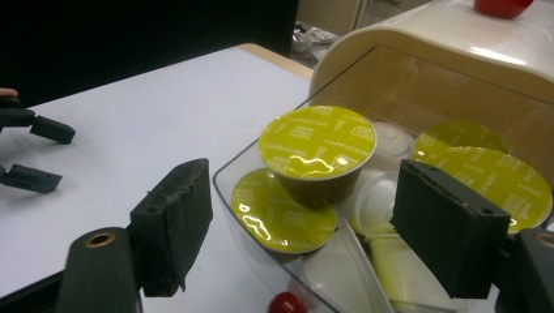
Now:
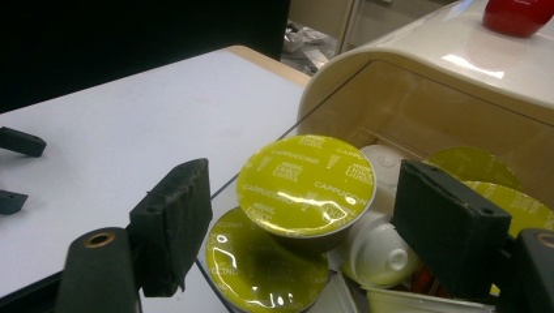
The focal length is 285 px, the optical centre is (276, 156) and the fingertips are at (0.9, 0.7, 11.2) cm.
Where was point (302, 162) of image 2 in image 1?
[313, 126]
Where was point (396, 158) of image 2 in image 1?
[398, 132]
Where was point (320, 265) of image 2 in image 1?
[329, 216]
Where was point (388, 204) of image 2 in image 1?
[389, 166]
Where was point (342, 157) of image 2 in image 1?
[348, 121]
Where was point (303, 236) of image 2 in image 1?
[315, 179]
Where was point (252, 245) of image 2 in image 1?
[271, 199]
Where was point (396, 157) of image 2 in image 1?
[398, 131]
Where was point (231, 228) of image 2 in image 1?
[253, 186]
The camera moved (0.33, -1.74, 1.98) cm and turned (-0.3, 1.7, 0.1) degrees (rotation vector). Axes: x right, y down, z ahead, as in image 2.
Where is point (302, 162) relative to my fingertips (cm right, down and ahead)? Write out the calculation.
Same point in image 1: (313, 126)
Lens distortion: small
Corrected for the turn = (313, 126) rotated by (0.3, -1.7, -0.1) degrees = (304, 125)
Parallax in y = 125 - 162 = -37 px
Pixels from centre = 125 - 156 = -31 px
Depth = (focal length * move down - pixels from centre * move ahead) / parallax = (285 * (-1.74) - (-31) * 1.98) / (-37) = (-495.9 - (-61.38)) / (-37) = -434.52 / (-37) = 11.7 cm
Right of the camera = (x - centre x) * depth / focal length = (302 - 276) * 11.7 / 285 = 1.1 cm
Down from the camera = (y - centre y) * depth / focal length = (162 - 156) * 11.7 / 285 = 0.2 cm
Offset = (right, down, depth) - fingertips = (1.1, 0.2, 11.7) - (0.9, 0.7, 11.2) = (0.2, -0.5, 0.5) cm
Between the fingers? maybe
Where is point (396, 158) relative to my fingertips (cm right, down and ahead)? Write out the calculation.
Same point in image 1: (398, 132)
Lens distortion: small
Corrected for the turn = (398, 132) rotated by (0.3, -1.7, -0.1) degrees = (388, 131)
Parallax in y = 131 - 158 = -27 px
Pixels from centre = 131 - 156 = -25 px
Depth = (focal length * move down - pixels from centre * move ahead) / parallax = (285 * (-1.74) - (-25) * 1.98) / (-27) = (-495.9 - (-49.5)) / (-27) = -446.4 / (-27) = 16.5 cm
Right of the camera = (x - centre x) * depth / focal length = (396 - 276) * 16.5 / 285 = 6.9 cm
Down from the camera = (y - centre y) * depth / focal length = (158 - 156) * 16.5 / 285 = 0.1 cm
Offset = (right, down, depth) - fingertips = (6.9, 0.1, 16.5) - (0.9, 0.7, 11.2) = (6.0, -0.6, 5.3) cm
Between the fingers? no
